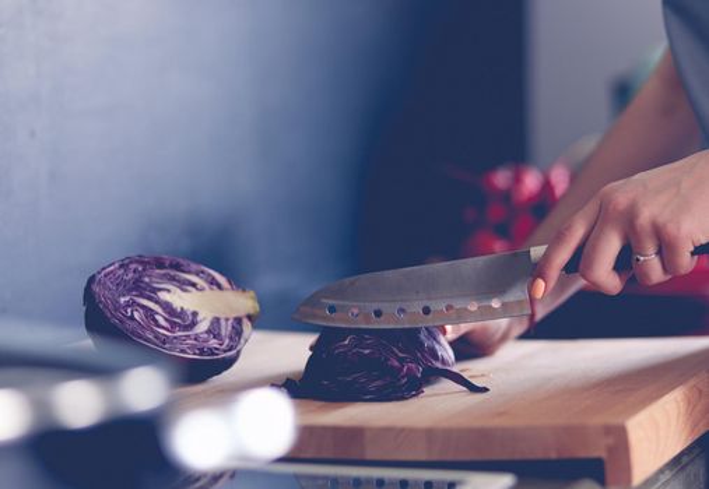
Query: How far is the red cabbage half on cutting board located at (376, 365) from where the picture was taken?
A) 95cm B) 133cm
Result: B
